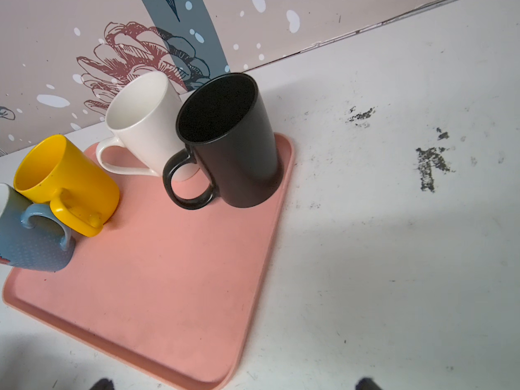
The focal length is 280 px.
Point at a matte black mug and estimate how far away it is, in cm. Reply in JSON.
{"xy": [245, 172], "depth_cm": 26.4}
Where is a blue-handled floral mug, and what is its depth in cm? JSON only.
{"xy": [8, 230], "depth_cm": 30.7}
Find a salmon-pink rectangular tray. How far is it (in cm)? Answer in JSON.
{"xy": [157, 287], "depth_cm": 30.7}
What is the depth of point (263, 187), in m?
0.289
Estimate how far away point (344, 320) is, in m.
0.225
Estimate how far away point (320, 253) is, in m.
0.256
